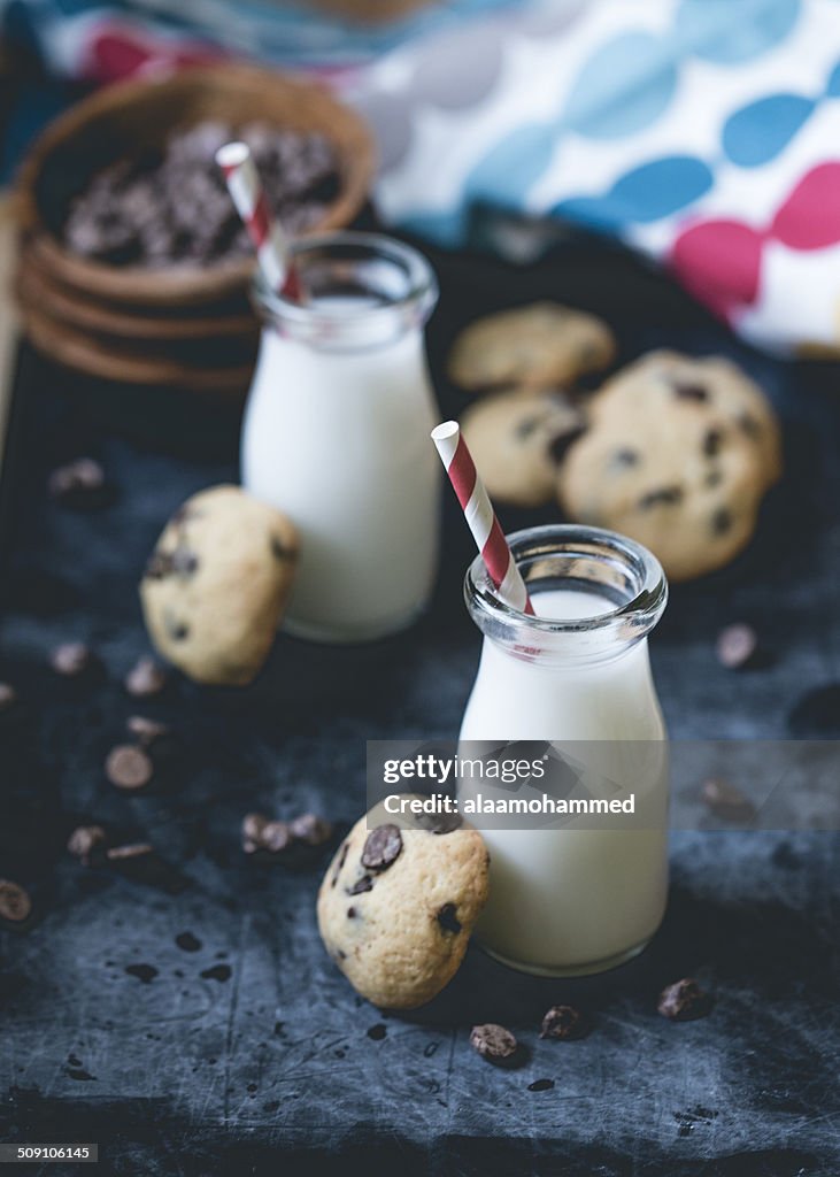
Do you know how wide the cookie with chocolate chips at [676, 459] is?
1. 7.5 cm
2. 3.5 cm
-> 1. 7.5 cm
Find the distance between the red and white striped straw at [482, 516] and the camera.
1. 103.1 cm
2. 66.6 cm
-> 2. 66.6 cm
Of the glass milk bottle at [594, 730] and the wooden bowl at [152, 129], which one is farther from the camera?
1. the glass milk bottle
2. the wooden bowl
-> 2. the wooden bowl
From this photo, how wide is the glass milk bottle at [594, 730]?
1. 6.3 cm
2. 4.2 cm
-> 1. 6.3 cm
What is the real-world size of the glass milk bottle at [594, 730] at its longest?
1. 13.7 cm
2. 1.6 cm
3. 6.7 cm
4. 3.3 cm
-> 1. 13.7 cm
